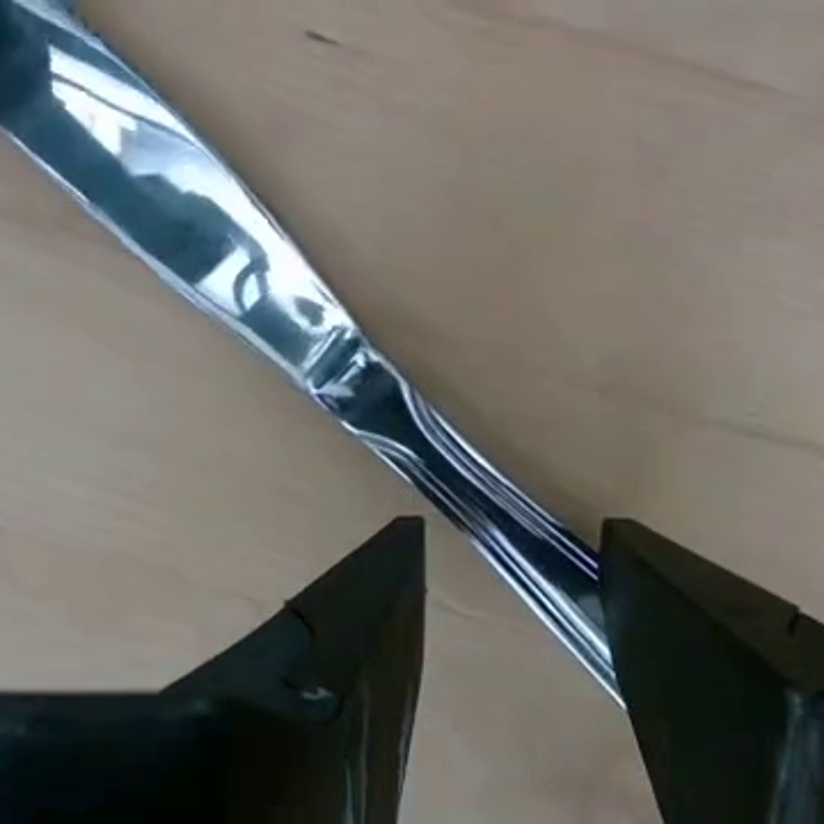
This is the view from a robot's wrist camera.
1. Where is the blade at <94, 115> left-right relative to the gripper fingers, and how far, in cm? Roughly is fine.
Left: 6 centimetres.
2. With 3.1 centimetres more along my pointing direction, would I still be short of the blade at <94, 115>?
No.
3. How much should the hand move up or down, in its own frame, to line up with the blade at <94, 115>, in cm? Roughly is fine.
Up: 6 centimetres.
